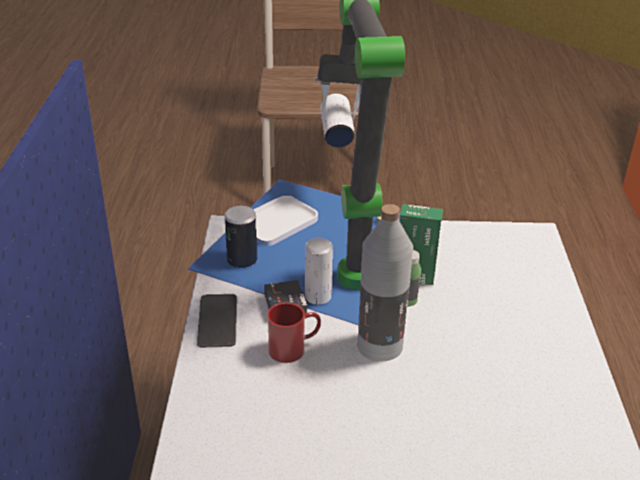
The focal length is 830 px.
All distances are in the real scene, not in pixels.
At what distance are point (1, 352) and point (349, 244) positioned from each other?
2.256ft

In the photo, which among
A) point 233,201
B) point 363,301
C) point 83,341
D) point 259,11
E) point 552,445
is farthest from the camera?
point 259,11

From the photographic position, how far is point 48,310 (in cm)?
156.5

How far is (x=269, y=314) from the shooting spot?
5.016ft

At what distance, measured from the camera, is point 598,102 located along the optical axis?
4199mm

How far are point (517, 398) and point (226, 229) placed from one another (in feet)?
2.201

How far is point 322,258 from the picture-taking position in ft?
5.275

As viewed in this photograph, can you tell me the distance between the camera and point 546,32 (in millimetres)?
4868

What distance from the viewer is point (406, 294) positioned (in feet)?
4.874

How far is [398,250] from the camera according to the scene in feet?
4.653

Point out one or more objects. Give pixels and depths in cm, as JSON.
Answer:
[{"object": "bottle", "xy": [384, 288], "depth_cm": 145.2}, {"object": "mug", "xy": [288, 337], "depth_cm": 150.9}]

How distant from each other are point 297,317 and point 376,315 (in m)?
0.158

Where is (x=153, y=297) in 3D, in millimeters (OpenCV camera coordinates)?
(-577, 199, 2891)

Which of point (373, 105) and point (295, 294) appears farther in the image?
point (295, 294)

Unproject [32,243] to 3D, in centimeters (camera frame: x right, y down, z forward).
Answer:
(-50.7, 0.6, 147.2)

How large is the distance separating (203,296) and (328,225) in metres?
0.370

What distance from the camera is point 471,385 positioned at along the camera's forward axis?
150.6cm

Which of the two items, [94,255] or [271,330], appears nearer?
[271,330]
